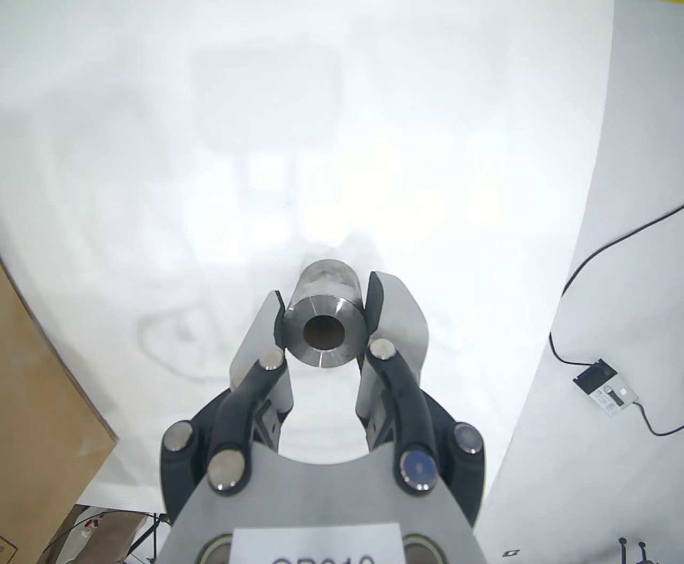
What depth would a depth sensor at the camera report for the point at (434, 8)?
Approx. 9.9 centimeters.
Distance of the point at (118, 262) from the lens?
Approx. 15.4 centimeters.
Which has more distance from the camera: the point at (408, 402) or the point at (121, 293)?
The point at (121, 293).
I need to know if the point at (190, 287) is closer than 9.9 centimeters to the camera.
No.
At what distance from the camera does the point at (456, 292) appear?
Approx. 15.7 centimeters.
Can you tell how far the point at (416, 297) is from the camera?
Approx. 15.9 centimeters.
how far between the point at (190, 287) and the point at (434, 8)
Approx. 19.1 centimeters.
